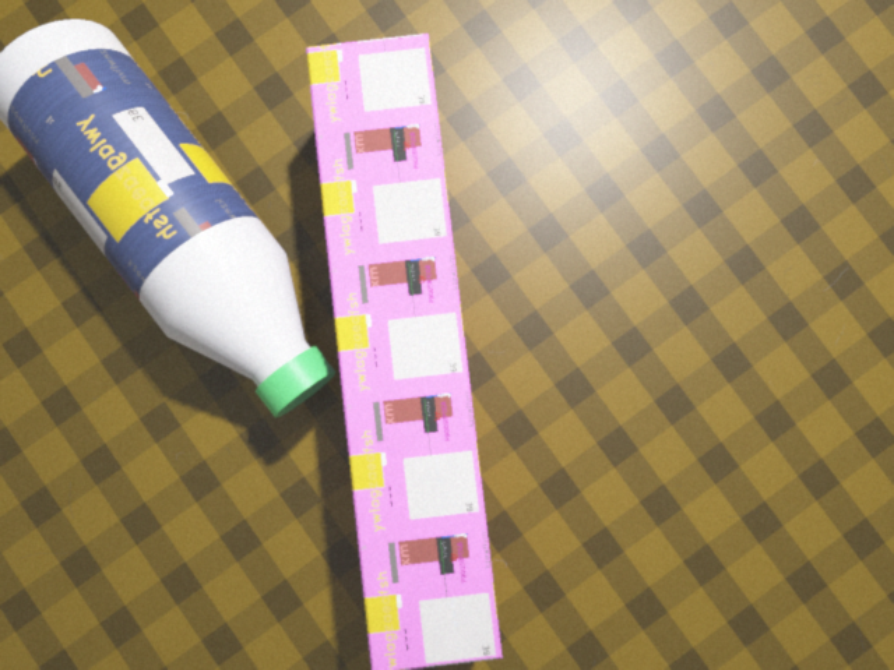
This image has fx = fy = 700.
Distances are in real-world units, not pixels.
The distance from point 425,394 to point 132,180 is 0.136 meters.
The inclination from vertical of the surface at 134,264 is 53 degrees.
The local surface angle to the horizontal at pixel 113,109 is 27 degrees.
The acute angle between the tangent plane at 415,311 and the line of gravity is 90 degrees.
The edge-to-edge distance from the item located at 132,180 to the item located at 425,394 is 0.007 meters.
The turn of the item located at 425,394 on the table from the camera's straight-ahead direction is 5 degrees.
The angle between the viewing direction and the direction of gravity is 4 degrees.
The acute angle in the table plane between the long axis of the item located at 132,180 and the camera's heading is 37 degrees.
